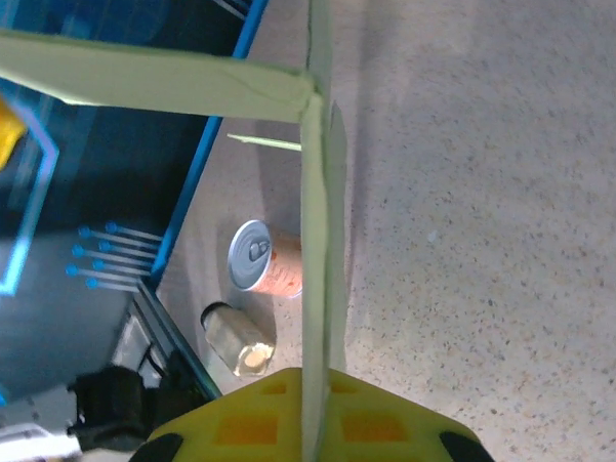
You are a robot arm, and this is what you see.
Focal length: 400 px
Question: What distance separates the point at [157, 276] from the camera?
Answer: About 77.1 cm

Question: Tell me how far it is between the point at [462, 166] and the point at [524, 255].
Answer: About 9.0 cm

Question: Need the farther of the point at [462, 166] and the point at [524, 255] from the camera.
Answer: The point at [462, 166]

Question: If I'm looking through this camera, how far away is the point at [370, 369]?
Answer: About 35.1 cm

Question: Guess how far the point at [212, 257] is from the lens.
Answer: About 59.4 cm

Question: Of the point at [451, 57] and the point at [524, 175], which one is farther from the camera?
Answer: The point at [451, 57]

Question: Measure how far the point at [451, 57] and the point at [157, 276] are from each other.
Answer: About 63.4 cm

